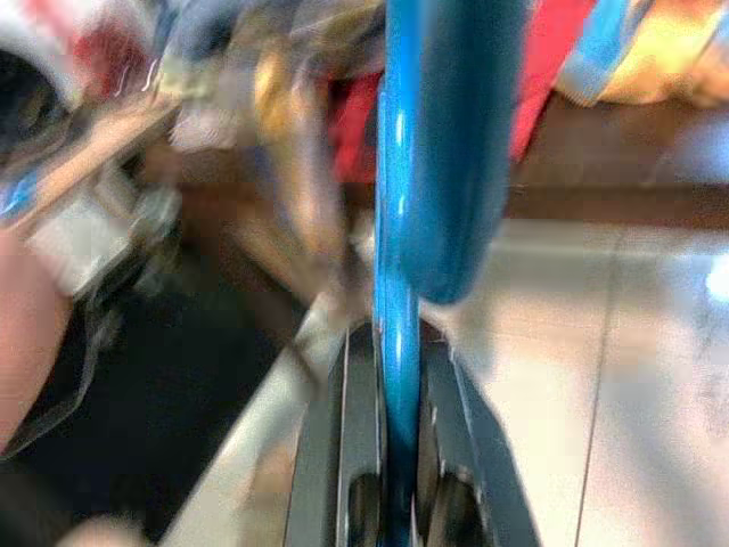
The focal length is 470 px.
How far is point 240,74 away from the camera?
0.43 metres

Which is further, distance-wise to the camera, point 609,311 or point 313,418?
point 609,311

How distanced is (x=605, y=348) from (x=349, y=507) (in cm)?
109.3

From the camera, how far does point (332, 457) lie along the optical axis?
67mm

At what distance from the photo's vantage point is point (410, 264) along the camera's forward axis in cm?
7.6

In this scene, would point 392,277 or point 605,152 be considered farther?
point 605,152

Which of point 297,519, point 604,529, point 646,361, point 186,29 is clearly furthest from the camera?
point 646,361

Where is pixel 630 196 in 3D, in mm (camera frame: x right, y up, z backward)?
(181, 51, -312)

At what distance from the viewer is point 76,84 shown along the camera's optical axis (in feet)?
2.80

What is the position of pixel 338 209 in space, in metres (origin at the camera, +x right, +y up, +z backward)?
(-0.024, 0.061, -0.452)

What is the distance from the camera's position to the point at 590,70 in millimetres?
372

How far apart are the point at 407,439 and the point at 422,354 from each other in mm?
14

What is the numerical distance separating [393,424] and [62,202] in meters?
0.71

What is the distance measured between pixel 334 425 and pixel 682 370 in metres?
1.08

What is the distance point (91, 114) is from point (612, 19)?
0.81m

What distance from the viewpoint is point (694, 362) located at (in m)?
0.93

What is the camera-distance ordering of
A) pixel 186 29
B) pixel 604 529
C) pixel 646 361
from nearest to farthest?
pixel 186 29 → pixel 604 529 → pixel 646 361

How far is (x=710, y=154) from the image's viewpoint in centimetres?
31.1

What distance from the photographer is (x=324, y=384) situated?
79mm

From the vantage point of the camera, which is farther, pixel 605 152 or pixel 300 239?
pixel 300 239

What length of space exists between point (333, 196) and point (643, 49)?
275mm

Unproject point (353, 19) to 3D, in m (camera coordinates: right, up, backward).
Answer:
(-0.008, 0.211, -0.388)

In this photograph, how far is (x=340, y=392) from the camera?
7.7cm
